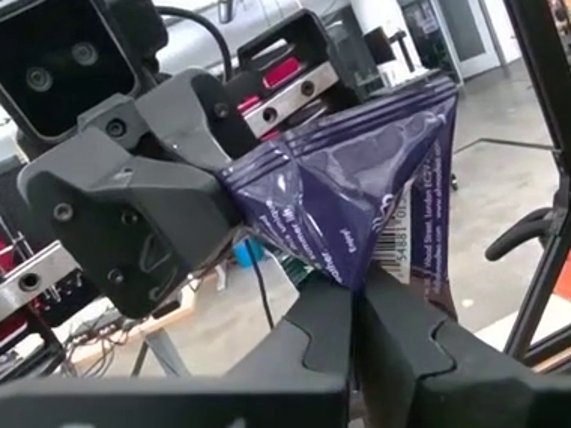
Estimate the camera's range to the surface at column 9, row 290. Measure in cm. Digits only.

16.0

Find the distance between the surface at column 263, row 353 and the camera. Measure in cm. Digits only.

6.5

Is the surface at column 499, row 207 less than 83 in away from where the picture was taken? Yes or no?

No.

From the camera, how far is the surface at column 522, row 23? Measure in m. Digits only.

0.534

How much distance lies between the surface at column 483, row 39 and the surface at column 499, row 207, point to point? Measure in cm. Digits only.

300.9

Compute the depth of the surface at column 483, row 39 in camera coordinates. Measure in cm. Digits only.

539.8

